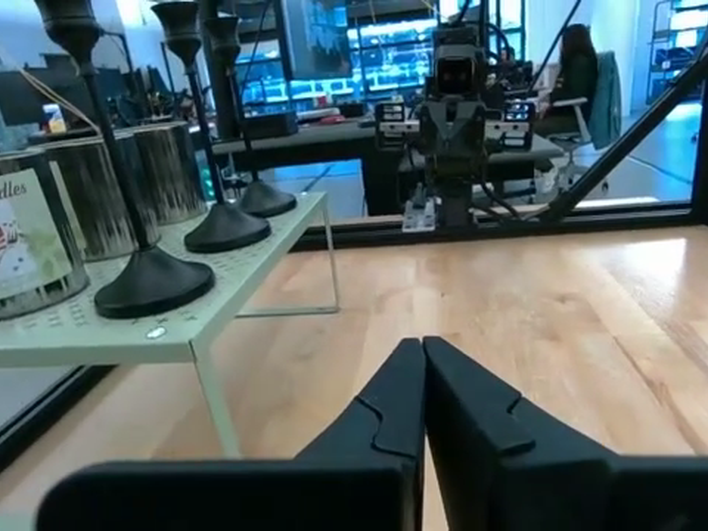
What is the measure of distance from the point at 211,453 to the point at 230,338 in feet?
0.588

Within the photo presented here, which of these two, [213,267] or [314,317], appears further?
[314,317]

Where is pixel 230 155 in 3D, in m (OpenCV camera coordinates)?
(-0.284, -0.254, 1.120)

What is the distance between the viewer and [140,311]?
263 millimetres

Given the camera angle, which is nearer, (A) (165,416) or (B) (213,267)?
(B) (213,267)

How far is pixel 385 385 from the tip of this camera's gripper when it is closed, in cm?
3.1

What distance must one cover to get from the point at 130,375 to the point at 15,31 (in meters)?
5.485

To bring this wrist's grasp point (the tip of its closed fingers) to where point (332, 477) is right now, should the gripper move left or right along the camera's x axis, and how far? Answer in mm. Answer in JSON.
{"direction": "left", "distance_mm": 16}

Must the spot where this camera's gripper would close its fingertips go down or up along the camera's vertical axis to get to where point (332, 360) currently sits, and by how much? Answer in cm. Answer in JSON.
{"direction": "down", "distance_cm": 7.0}

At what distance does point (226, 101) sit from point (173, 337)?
96.8cm

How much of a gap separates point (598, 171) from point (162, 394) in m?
0.630

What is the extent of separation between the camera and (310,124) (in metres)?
1.282

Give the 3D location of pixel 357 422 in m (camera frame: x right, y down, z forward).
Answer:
(0.001, 0.022, 0.067)

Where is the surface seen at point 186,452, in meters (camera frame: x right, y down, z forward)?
(-0.125, 0.140, 0.361)

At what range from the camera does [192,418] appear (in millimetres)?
399

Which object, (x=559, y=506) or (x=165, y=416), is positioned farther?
(x=165, y=416)

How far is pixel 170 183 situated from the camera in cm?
44.8

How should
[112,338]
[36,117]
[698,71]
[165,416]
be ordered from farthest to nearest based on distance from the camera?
[36,117]
[698,71]
[165,416]
[112,338]

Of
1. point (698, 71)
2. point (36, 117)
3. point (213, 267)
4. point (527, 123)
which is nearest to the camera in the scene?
point (213, 267)

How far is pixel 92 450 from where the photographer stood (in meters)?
0.377

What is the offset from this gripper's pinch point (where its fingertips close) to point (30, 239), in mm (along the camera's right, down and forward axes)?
(-199, -35, 168)

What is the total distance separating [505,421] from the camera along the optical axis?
0.216ft

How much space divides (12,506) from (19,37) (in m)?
5.602

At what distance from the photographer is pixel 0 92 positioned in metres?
4.105

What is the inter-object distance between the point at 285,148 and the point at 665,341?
2.852 ft

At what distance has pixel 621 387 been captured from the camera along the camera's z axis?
1.195 ft

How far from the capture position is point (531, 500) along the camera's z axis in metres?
0.048
